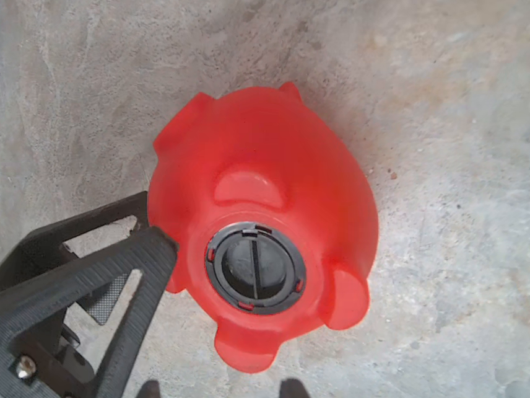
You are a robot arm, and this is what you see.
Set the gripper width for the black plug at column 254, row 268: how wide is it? 4.3 cm
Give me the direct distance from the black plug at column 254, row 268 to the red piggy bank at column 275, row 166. 4.5 cm
